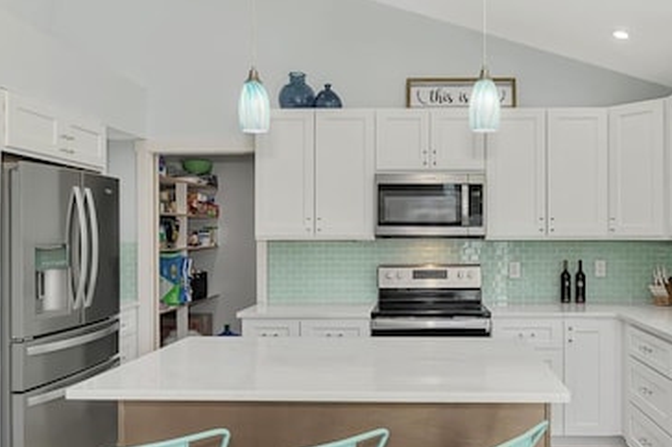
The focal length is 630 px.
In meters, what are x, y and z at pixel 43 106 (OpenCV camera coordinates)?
(-1.55, -0.63, 3.60)

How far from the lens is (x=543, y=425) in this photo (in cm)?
197

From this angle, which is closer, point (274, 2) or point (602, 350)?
point (602, 350)

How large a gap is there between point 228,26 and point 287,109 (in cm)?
88

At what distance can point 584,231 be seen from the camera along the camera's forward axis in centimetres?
412

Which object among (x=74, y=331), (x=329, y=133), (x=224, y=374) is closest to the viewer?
(x=224, y=374)

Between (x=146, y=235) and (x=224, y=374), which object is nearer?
(x=224, y=374)

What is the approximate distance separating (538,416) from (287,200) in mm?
2532

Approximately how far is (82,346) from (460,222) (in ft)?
7.79

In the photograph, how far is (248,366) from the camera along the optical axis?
8.01 feet

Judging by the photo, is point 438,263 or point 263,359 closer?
point 263,359

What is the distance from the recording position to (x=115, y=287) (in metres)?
4.00

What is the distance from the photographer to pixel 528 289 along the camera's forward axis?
4.46 m

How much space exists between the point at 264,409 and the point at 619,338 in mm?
2555

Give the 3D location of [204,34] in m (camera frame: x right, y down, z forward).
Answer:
(-0.94, -1.38, 4.74)

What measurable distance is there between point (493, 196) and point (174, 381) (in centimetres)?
263

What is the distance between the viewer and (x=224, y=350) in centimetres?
281

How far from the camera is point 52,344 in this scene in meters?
3.48

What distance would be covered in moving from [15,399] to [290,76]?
100 inches

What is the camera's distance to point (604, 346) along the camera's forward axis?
3870 mm

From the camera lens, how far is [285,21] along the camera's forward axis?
4.67 m

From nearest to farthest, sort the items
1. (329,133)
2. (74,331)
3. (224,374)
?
(224,374) → (74,331) → (329,133)

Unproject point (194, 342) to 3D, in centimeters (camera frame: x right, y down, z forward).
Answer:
(-64, 55, 301)
